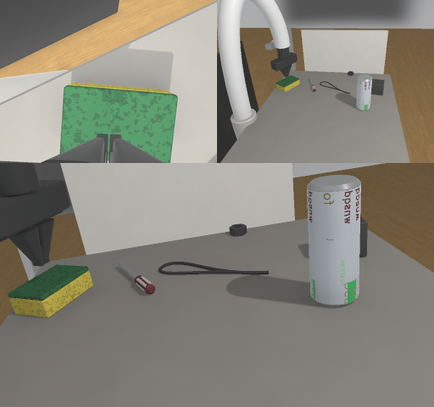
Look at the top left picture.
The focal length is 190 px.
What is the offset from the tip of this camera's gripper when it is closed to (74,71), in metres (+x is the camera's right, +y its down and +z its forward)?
(-0.033, -0.052, 0.053)

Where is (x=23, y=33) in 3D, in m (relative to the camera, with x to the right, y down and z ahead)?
(-0.326, -0.184, 0.728)

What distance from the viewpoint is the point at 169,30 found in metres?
0.177

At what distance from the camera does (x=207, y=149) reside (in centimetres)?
18.7

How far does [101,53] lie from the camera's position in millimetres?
1090

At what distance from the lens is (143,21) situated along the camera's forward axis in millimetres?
1072

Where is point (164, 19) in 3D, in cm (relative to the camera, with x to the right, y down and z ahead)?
(32.1, -35.2, 107.0)

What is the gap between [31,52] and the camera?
1.054 m

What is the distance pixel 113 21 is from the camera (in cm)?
107.3

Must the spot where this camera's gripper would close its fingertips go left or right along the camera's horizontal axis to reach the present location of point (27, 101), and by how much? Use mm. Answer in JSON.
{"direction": "left", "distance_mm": 79}

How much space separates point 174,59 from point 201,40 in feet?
0.100

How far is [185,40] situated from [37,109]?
0.156m

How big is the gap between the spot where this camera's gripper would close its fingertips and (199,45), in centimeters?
12.5

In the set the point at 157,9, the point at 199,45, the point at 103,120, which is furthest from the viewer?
the point at 157,9

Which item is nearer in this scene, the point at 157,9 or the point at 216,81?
the point at 216,81

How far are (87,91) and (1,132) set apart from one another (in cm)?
10.5

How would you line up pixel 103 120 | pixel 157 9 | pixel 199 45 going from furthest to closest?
pixel 157 9, pixel 199 45, pixel 103 120

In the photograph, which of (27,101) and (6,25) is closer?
(27,101)

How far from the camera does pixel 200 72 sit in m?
0.180

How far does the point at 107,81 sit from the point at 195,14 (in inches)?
4.04

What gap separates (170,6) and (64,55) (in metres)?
0.663

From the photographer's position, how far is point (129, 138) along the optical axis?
154 millimetres

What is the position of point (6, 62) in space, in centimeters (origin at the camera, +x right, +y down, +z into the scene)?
(-55.3, -10.2, 102.5)

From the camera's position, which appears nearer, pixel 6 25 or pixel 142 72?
pixel 142 72

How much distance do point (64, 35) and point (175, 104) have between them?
960 mm

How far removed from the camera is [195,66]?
180 millimetres
